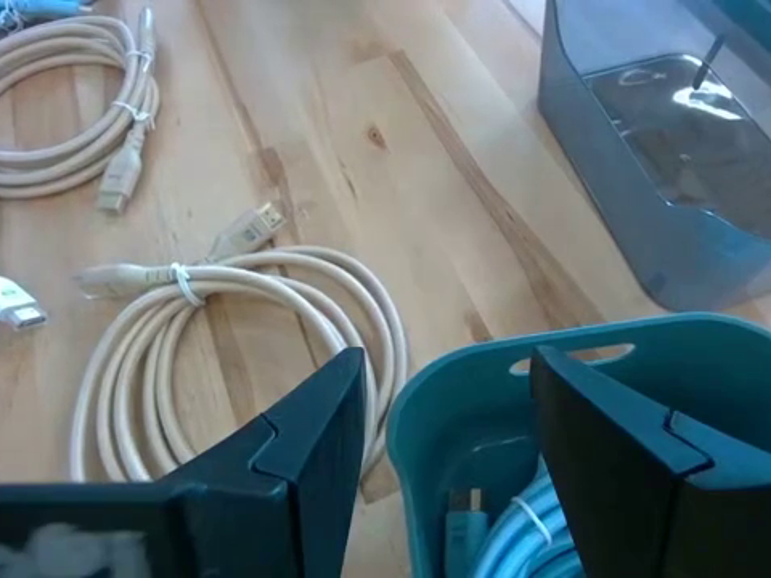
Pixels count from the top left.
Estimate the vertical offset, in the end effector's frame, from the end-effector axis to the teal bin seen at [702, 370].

Down 4.5 centimetres

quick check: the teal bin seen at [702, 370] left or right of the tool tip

Right

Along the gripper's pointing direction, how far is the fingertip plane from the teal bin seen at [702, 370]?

About 8.4 centimetres

